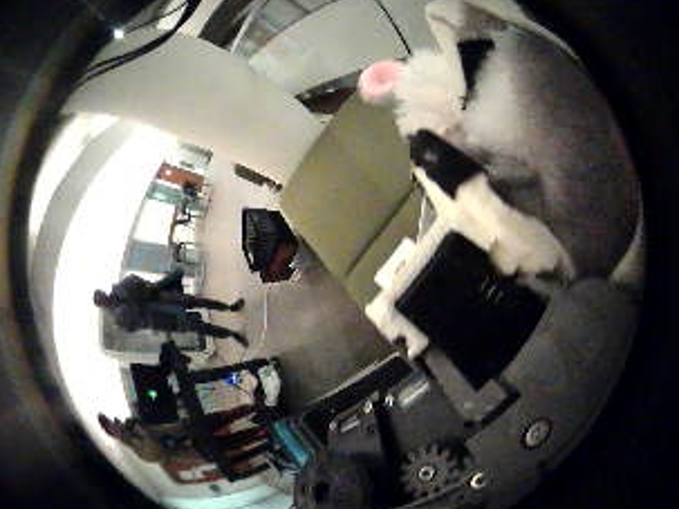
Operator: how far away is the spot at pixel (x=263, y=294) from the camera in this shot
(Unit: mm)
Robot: 1564
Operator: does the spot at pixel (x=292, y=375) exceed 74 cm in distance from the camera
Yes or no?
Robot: Yes
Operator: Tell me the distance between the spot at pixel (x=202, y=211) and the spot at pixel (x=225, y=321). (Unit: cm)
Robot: 424.5
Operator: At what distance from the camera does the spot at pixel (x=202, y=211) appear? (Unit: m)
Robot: 4.359
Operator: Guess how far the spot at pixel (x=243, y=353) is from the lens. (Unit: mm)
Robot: 1702
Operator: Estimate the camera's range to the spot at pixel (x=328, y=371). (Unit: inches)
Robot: 40.2
